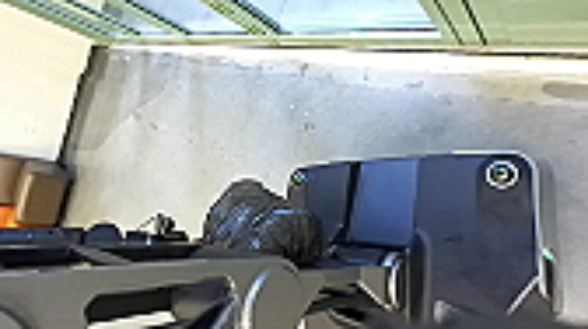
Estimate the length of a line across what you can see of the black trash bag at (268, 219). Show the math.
True size ≈ 25.3 cm
Endpoints: (211, 208), (321, 230)
Apparent size = √((321 − 211)² + (230 − 208)²) = 112 px
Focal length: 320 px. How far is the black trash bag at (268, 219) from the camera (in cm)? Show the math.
Depth = focal length × true size / apparent size = 320 × 25.3 / 112 = 72.3 cm
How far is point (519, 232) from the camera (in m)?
0.572
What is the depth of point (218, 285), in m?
0.379
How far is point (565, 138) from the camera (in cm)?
74.7
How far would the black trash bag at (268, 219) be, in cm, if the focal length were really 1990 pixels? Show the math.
Depth = focal length × true size / apparent size = 1990 × 25.3 / 112 = 449.5 cm
